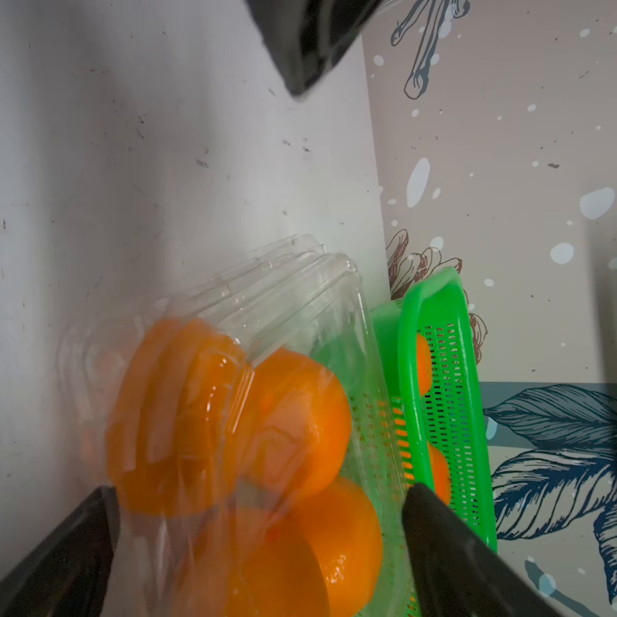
The camera's distance to the green basket at (441, 418) comes out to 44.7 cm.
Laterally, the green basket at (441, 418) lies away from the gripper tips by 22.9 cm to the right.
